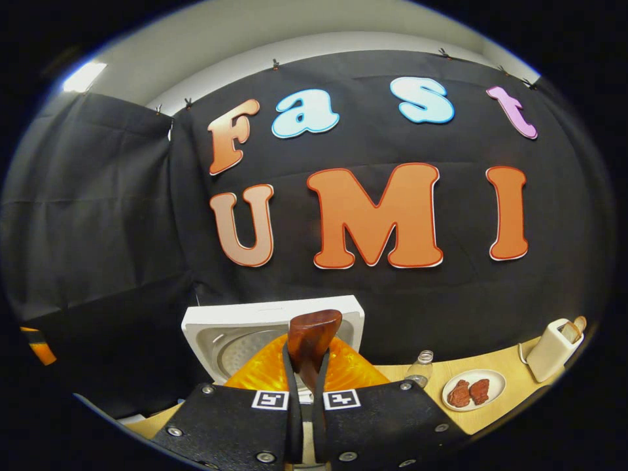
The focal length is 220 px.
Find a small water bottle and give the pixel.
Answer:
(422, 366)

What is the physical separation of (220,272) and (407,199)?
2.582 ft

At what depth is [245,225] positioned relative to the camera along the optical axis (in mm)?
703

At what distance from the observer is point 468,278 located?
1.518 ft

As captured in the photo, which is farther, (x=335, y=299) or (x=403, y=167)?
(x=403, y=167)

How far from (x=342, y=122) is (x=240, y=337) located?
25.73 inches

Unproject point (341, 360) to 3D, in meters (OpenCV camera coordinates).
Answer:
(0.015, 0.071, 0.088)

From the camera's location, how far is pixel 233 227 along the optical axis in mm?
730

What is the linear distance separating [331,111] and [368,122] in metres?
0.13

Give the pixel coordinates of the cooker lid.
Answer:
(250,324)

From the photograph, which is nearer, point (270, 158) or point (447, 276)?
point (447, 276)

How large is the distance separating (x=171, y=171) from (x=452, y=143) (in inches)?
45.35

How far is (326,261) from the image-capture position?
599 mm

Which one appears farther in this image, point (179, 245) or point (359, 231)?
point (179, 245)

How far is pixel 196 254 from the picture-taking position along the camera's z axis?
833 mm

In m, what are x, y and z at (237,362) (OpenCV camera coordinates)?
(-0.103, 0.199, 0.223)

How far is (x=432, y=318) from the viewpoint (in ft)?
1.65

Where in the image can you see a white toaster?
(550, 347)

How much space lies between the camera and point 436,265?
49.6 centimetres

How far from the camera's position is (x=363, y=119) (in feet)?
1.72
